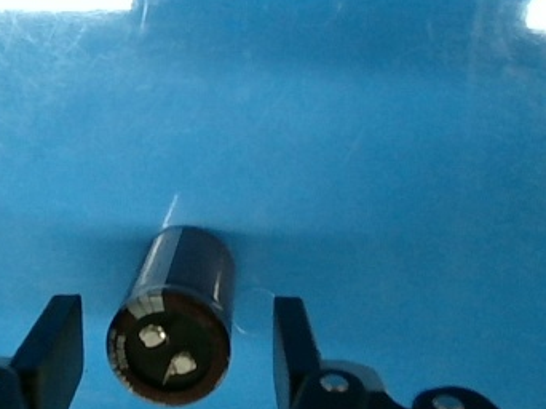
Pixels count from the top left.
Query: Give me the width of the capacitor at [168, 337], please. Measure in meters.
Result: 0.026m.
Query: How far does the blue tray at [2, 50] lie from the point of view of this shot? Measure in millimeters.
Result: 183mm.
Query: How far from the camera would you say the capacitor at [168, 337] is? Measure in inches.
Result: 5.7in.
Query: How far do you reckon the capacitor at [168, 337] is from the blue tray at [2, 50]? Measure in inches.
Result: 3.8in.
